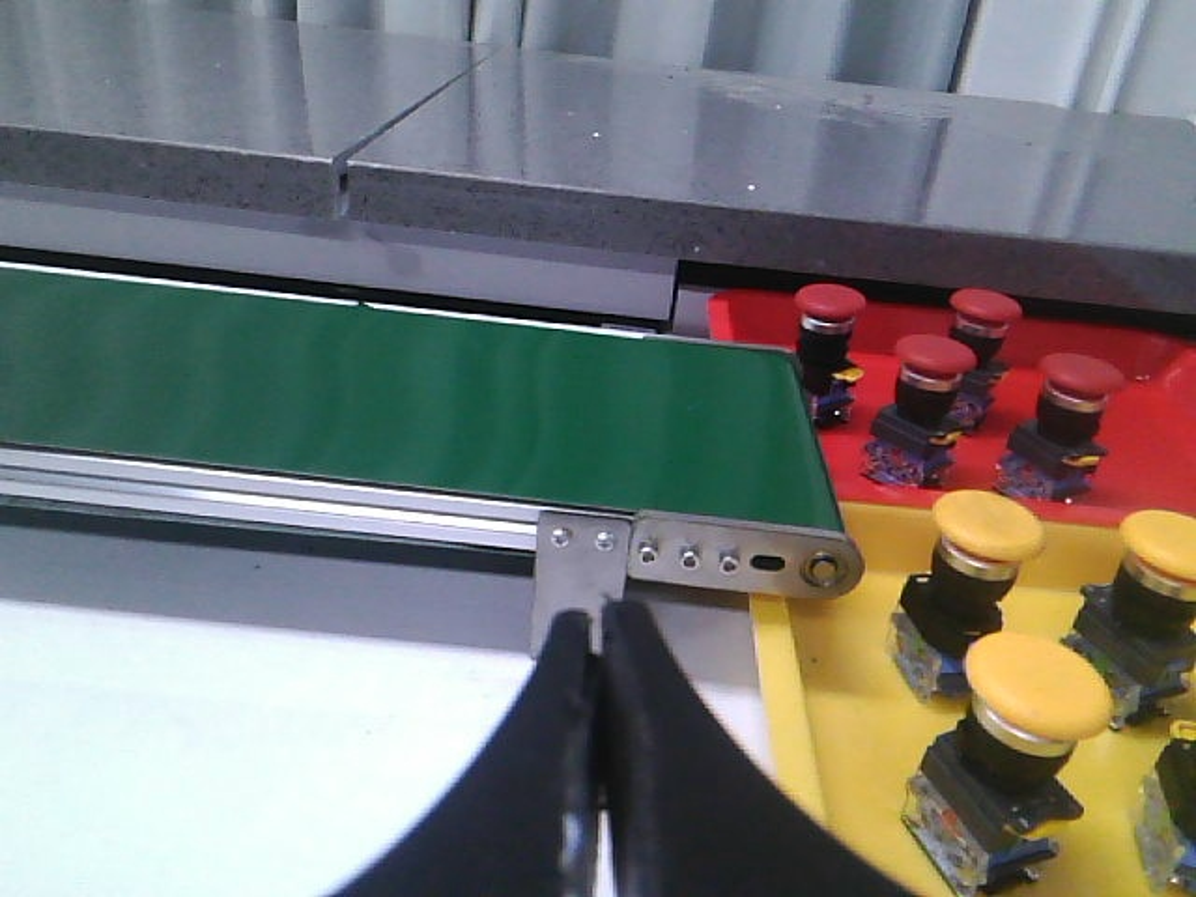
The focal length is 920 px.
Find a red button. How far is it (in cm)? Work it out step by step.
Location: (832, 303)
Opposite edges: (797, 303), (864, 303)
Size in the image = 864 - 797 = 67 px
Physical size: about 3.5 cm
Depth = focal length * physical size / size in the image = 920 * 3.5 / 67 = 48.1 cm
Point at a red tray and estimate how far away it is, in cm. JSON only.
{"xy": [1148, 428], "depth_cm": 56.4}
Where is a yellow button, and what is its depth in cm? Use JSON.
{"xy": [1036, 683], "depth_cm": 25.5}
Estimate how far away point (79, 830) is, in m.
0.28
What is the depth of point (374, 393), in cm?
37.9
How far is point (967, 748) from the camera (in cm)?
27.1
